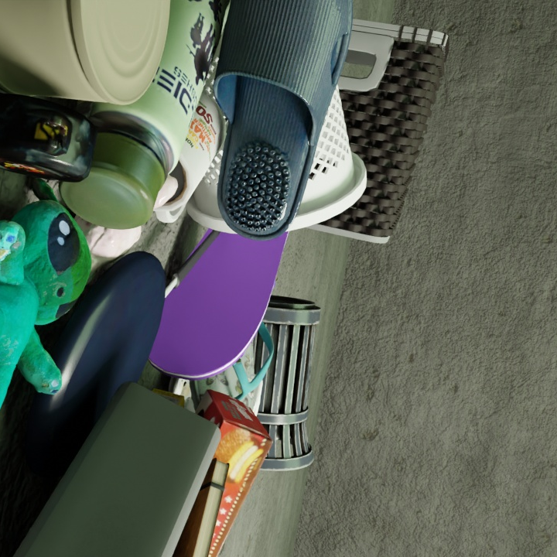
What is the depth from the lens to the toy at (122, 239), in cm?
55.1
